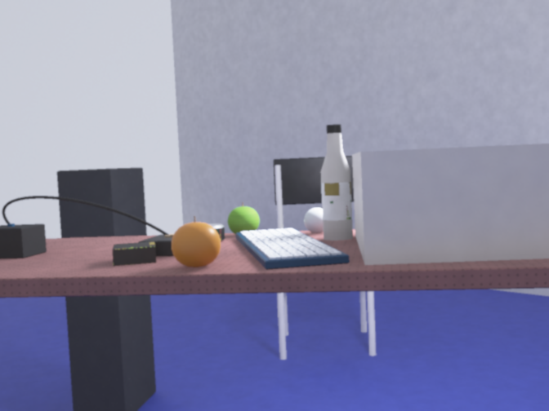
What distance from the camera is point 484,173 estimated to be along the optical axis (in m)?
0.942

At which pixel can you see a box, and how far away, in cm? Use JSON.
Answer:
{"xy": [134, 254], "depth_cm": 109.2}

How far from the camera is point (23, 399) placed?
242.6 centimetres

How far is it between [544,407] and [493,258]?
1371mm

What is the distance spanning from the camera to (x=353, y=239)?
1293 millimetres

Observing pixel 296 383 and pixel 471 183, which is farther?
pixel 296 383

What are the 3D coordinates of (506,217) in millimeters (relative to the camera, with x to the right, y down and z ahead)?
(342, 18, 944)

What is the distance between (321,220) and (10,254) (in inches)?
24.54

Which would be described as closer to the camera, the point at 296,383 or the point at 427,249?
the point at 427,249

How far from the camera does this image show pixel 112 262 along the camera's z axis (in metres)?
1.125

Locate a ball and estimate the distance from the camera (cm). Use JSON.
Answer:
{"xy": [314, 220], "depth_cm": 140.4}

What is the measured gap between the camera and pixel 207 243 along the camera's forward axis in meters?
0.999

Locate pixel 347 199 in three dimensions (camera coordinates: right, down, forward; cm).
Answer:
(14.6, -1.2, 129.0)

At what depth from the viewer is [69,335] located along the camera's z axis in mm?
2155

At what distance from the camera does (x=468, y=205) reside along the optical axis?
948 millimetres

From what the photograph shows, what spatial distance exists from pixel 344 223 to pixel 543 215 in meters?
0.434

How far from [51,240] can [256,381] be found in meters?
1.185

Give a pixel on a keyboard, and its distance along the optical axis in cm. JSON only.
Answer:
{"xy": [289, 249], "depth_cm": 106.2}

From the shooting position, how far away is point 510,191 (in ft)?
3.087

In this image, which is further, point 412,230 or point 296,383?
point 296,383
